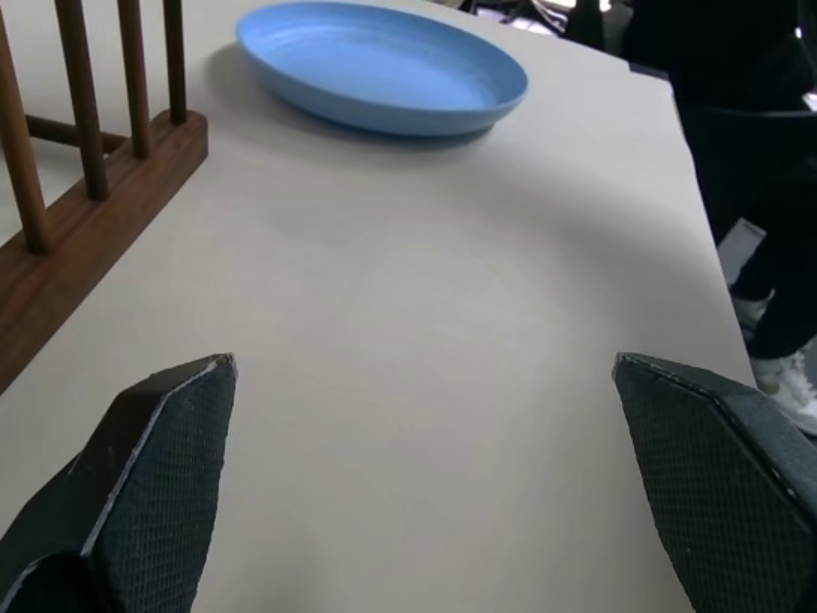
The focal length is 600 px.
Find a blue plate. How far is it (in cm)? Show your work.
Pixel: (366, 66)
Edge pixels: (239, 38), (519, 100)
Size in the image = √((519 - 239)² + (100 - 38)²) = 287 px
True size ≈ 18.7 cm
Distance = focal length · true size / size in the image = 600 · 18.7 / 287 = 39.1 cm
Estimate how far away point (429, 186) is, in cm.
31.3
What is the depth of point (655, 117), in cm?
46.5
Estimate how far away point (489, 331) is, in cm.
23.3
